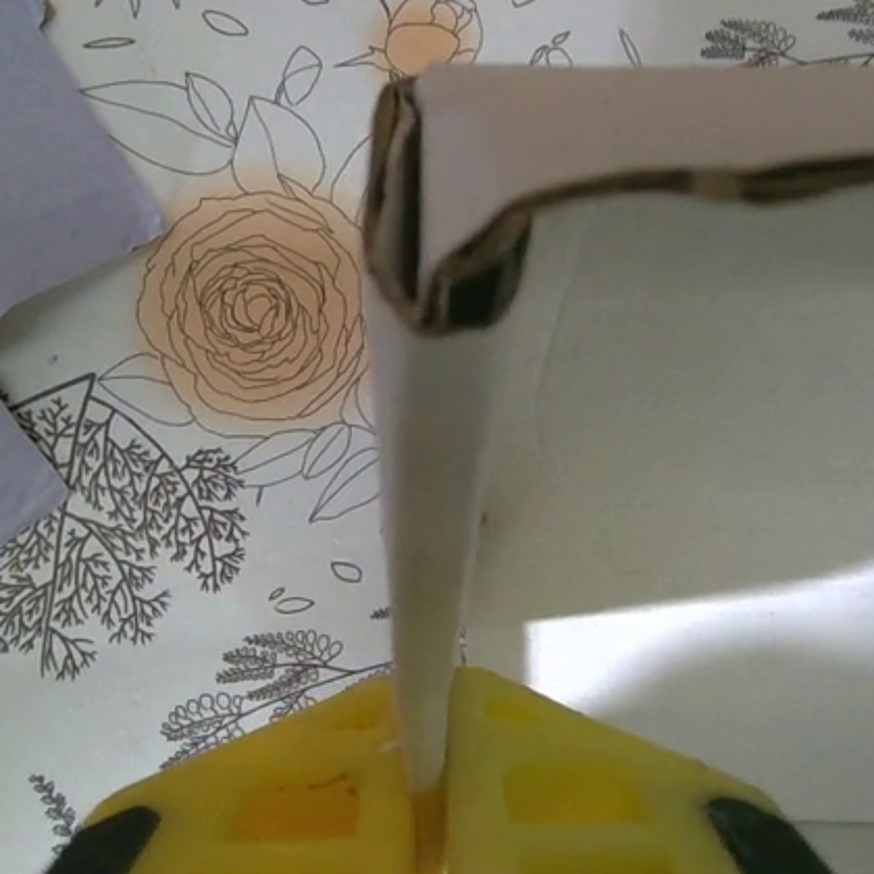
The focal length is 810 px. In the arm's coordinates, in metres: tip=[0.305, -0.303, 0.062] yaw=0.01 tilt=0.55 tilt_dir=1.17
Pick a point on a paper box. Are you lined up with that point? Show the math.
Paper box: at (727, 333)
Where the gripper would land: (367, 635)
Error right in the picture ≈ 0.047 m
Error up in the picture ≈ 0.048 m
Picture right, in the arm's axes = (cos(yaw), sin(yaw)) = (cos(0.01), sin(0.01)) = (1.000, 0.010)
Picture up, in the arm's axes = (-sin(yaw), cos(yaw)) = (-0.010, 1.000)
Move = error right * picture right + error up * picture up = 0.047 * (1.000, 0.010) + 0.048 * (-0.010, 1.000) = (0.047, 0.048) m
New position = tip + move = (0.305, -0.303) + (0.047, 0.048) = (0.352, -0.255) m
Length of the move = sqrt(0.047^2 + 0.048^2) = 0.067 m
Lined up (within 0.02 m)? 0.067 >= 0.02, so no
